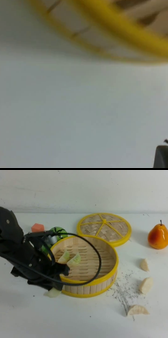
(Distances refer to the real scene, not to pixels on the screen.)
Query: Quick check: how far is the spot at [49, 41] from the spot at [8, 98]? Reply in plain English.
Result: The distance of the spot at [49, 41] from the spot at [8, 98] is about 0.045m.
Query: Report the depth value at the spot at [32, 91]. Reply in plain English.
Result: The photo places the spot at [32, 91] at a depth of 0.183m.
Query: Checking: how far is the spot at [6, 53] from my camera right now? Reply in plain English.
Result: The distance from the camera to the spot at [6, 53] comes out to 0.174m.
